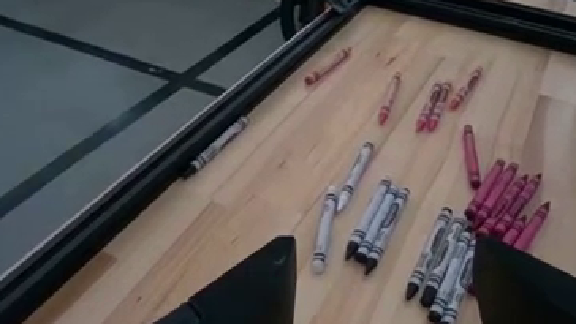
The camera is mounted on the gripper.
If the magenta crayon @ [497, 163] were picked up and set down at the grey crayon @ [318, 264], it would have traveled across the image to the left.
For the grey crayon @ [318, 264] versus the magenta crayon @ [497, 163] in the camera frame, the vertical direction is down.
